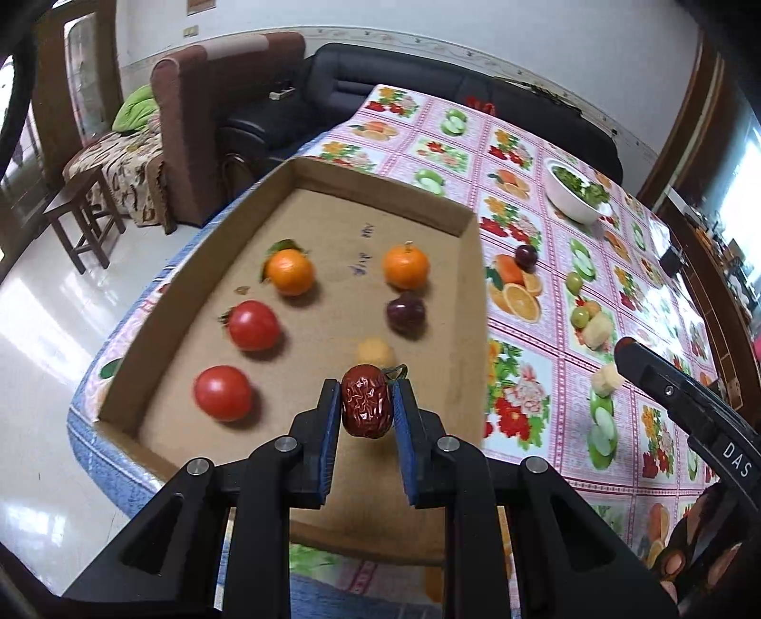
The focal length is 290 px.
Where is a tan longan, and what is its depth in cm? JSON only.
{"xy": [375, 353], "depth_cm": 17.3}
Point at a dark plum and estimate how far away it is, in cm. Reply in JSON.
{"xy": [405, 312], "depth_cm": 19.8}
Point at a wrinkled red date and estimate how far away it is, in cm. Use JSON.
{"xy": [366, 405], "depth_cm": 11.2}
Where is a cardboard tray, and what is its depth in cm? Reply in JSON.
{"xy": [471, 224], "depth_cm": 27.6}
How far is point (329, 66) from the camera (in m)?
1.131
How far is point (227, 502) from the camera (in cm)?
6.4
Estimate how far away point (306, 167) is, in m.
0.281
